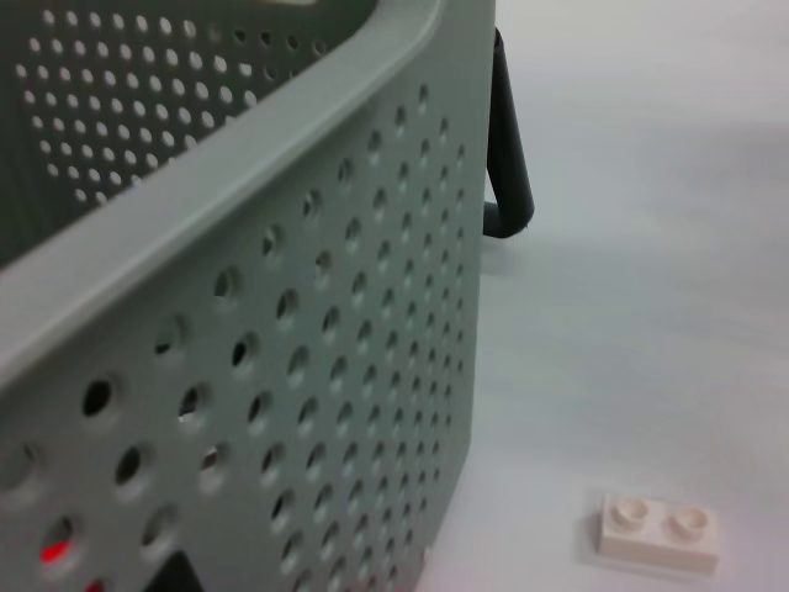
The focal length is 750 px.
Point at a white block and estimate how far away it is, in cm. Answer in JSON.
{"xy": [656, 534], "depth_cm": 21.1}
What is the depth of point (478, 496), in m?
0.236
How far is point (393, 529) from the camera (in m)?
0.167
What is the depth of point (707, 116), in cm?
44.1
